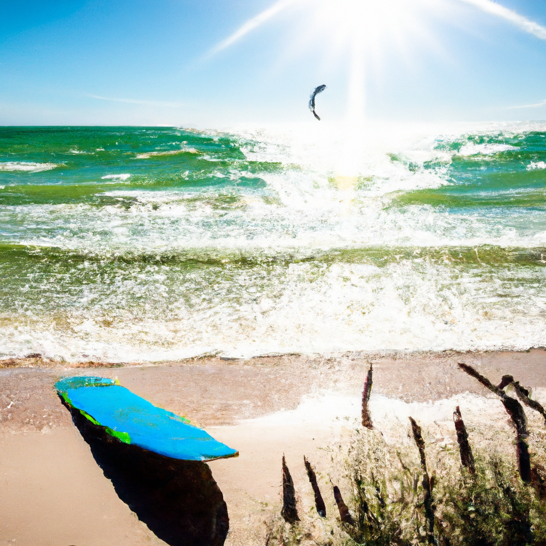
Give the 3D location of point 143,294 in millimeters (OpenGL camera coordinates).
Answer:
(-1749, -291, -4785)

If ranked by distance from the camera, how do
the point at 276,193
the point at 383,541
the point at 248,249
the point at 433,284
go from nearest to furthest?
1. the point at 383,541
2. the point at 433,284
3. the point at 248,249
4. the point at 276,193

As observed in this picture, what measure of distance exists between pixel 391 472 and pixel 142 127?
197ft

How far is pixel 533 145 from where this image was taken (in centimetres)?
2142

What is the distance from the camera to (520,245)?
6.40 meters

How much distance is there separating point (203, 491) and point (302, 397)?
110cm

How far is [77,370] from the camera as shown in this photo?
3.38 meters

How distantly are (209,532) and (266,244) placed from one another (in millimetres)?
5061

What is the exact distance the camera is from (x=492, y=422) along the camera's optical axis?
2.74 metres

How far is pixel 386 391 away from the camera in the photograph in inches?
122

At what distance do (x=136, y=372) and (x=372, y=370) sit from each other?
2235 mm

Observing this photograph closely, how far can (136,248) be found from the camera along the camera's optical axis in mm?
6414

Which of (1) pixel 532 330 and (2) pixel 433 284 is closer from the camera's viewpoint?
(1) pixel 532 330

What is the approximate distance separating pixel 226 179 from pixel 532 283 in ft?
36.0

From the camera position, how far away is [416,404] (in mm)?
2949

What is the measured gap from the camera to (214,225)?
7.88 meters

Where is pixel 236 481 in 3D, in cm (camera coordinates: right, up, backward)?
(-24, -139, -238)

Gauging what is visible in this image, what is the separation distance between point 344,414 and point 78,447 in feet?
6.66

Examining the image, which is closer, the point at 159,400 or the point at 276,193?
the point at 159,400

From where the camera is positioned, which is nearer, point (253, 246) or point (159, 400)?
point (159, 400)

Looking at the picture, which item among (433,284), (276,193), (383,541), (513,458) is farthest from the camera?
(276,193)

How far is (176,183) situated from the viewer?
13.1 meters

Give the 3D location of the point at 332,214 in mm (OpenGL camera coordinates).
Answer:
(1503, 1476, -8898)
